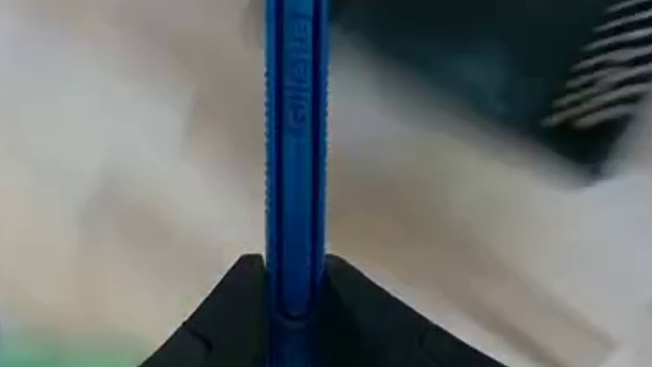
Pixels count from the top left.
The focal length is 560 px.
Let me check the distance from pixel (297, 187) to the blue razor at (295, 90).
1.6 cm
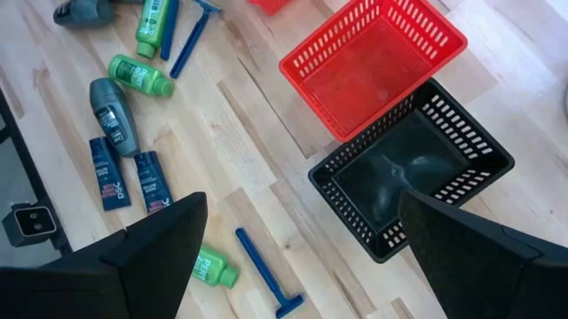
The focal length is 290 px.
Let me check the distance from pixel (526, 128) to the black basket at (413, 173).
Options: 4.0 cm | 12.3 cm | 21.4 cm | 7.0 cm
12.3 cm
